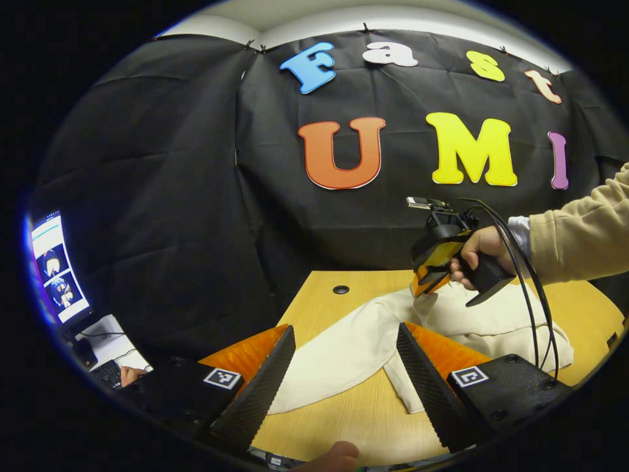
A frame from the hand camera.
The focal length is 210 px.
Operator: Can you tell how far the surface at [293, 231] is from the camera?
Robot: ~81.6 centimetres
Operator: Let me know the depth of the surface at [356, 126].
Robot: ~63.9 centimetres
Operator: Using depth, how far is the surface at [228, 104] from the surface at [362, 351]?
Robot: ~107.0 centimetres
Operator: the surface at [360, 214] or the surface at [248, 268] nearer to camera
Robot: The surface at [360, 214]
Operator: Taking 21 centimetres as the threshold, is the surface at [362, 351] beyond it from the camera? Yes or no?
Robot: Yes
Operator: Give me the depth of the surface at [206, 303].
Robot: ~72.4 centimetres
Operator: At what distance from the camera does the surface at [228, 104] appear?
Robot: ~67.9 centimetres
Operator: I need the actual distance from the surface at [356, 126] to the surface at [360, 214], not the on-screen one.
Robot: ~36.6 centimetres
